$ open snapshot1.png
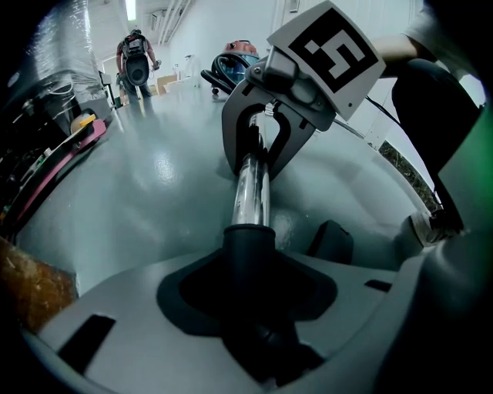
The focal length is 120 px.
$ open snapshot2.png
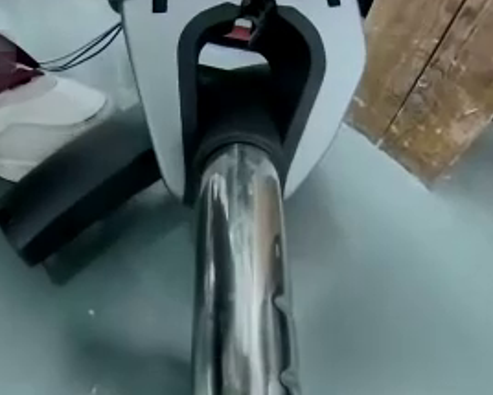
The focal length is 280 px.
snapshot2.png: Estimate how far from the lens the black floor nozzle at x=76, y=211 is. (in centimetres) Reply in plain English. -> The camera is 12.9 cm from the black floor nozzle at x=76, y=211.
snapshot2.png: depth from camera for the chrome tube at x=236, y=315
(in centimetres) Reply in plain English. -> It's about 9.1 cm away.
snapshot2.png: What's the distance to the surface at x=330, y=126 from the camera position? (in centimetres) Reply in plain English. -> Roughly 13.5 cm from the viewpoint.
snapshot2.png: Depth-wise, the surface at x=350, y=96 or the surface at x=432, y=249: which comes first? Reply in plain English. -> The surface at x=350, y=96, I think.
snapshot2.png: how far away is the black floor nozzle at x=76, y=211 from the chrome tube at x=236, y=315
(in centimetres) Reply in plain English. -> About 9.7 cm, straight-line.
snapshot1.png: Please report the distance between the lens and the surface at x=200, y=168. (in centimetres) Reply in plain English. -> 17.5 cm from the camera.
